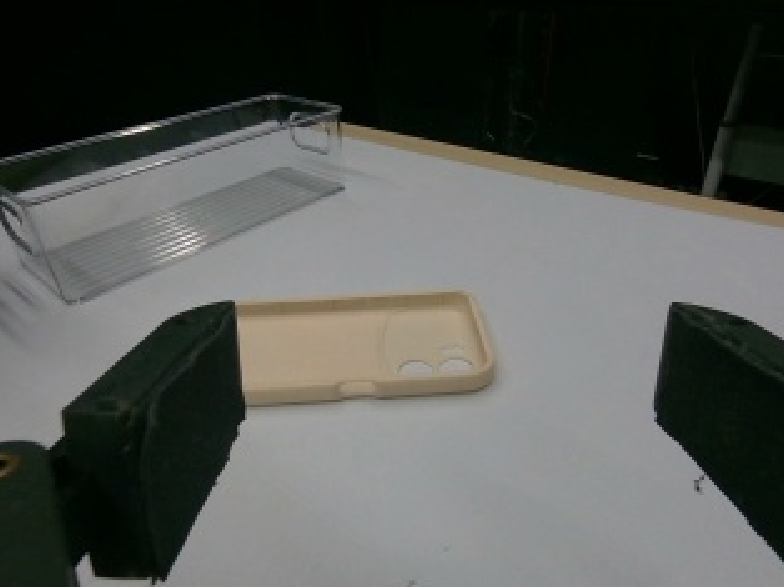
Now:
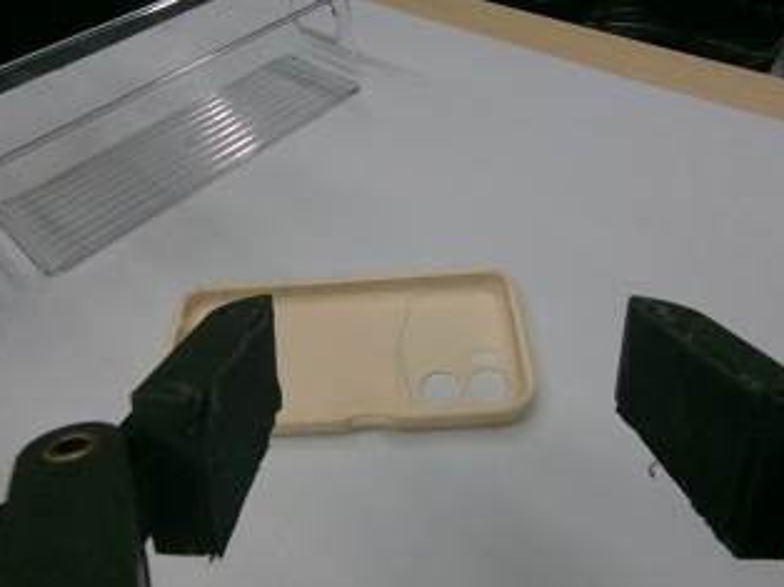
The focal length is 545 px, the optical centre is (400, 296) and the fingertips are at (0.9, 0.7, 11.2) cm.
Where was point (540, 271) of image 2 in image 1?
[497, 296]
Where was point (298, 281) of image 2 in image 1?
[292, 299]
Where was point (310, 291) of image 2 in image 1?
[303, 308]
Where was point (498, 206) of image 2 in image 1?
[461, 257]
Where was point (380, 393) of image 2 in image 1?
[364, 373]
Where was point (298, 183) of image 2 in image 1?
[291, 245]
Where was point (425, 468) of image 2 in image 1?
[404, 422]
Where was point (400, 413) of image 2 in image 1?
[382, 378]
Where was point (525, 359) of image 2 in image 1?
[486, 347]
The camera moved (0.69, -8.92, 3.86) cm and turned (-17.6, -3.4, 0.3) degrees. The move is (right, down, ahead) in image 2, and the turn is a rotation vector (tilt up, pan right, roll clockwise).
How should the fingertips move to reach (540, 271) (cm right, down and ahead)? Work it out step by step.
Match in image 1: (497, 296)
Lens distortion: small
Without the rotation = (497, 296) rotated by (17.6, 3.4, -0.3) degrees = (536, 121)
Disparity in y = 121 - 271 = -150 px
Pixels from centre = 121 - 296 = -175 px
Depth = (focal length * move down - pixels from centre * move ahead) / disparity = (545 * (-8.92) - (-175) * 3.86) / (-150) = (-4861.4 - (-675.5)) / (-150) = -4185.9 / (-150) = 27.9 cm
Right of the camera = (x - centre x) * depth / focal length = (540 - 400) * 27.9 / 545 = 7.2 cm
Down from the camera = (y - centre y) * depth / focal length = (271 - 296) * 27.9 / 545 = -1.3 cm
Offset = (right, down, depth) - fingertips = (7.2, -1.3, 27.9) - (0.9, 0.7, 11.2) = (6.3, -2.0, 16.7) cm
Is that point where the fingertips would close? no
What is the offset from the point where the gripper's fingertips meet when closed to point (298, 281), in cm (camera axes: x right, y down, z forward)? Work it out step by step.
Match in image 1: (292, 299)
Lens distortion: small
Without the rotation = (292, 299) rotated by (17.6, 3.4, -0.3) degrees = (321, 128)
Disparity in y = 128 - 281 = -153 px
Pixels from centre = 128 - 296 = -168 px
Depth = (focal length * move down - pixels from centre * move ahead) / disparity = (545 * (-8.92) - (-168) * 3.86) / (-153) = (-4861.4 - (-648.48)) / (-153) = -4212.92 / (-153) = 27.5 cm
Right of the camera = (x - centre x) * depth / focal length = (298 - 400) * 27.5 / 545 = -5.1 cm
Down from the camera = (y - centre y) * depth / focal length = (281 - 296) * 27.5 / 545 = -0.8 cm
Offset = (right, down, depth) - fingertips = (-5.1, -0.8, 27.5) - (0.9, 0.7, 11.2) = (-6.0, -1.5, 16.3) cm
Is that point where the fingertips would close? no
